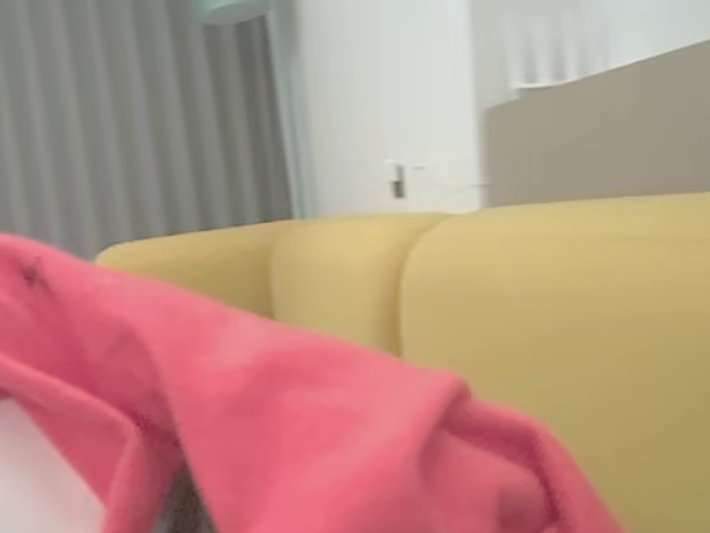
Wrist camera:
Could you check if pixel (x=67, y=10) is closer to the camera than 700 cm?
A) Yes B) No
A
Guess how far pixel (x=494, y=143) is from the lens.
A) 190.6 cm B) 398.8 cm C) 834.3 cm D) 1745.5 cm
A
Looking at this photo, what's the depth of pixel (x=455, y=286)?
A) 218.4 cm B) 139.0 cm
B
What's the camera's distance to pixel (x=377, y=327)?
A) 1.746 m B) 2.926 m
A
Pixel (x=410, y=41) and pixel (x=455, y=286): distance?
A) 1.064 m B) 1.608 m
A
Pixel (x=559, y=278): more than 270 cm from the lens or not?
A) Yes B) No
B
